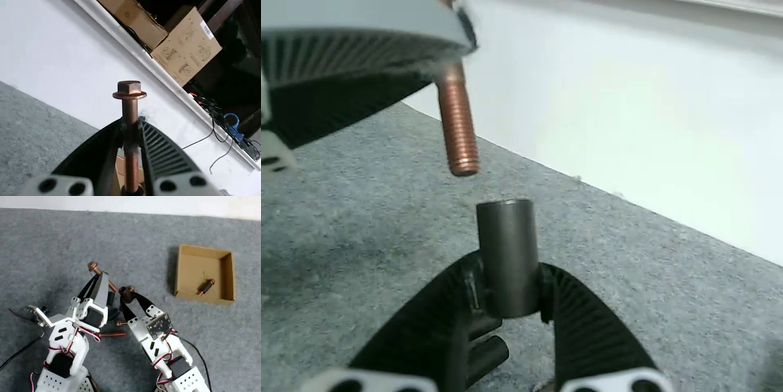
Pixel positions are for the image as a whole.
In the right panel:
Please report the distance between the lens and the sleeve seen at (x=506, y=240). Give it in inches. I'd estimate 4.9 in.
So how far away from us is the spot at pixel (x=386, y=317) in this picture (inches)? Its depth is about 10.4 in.
How far apart, point to point, are the spot at pixel (x=546, y=163) and the sleeve seen at (x=506, y=240) (inches)? Close to 16.9 in.
How far away does the spot at pixel (x=320, y=330) sit from the point where this was shot (inches)? Roughly 9.7 in.
closer to camera: the spot at pixel (x=760, y=375) or the spot at pixel (x=546, y=163)? The nearer one is the spot at pixel (x=760, y=375).
How far is the spot at pixel (x=396, y=298) from me, looking through this camera (inches)? 11.1 in or so.
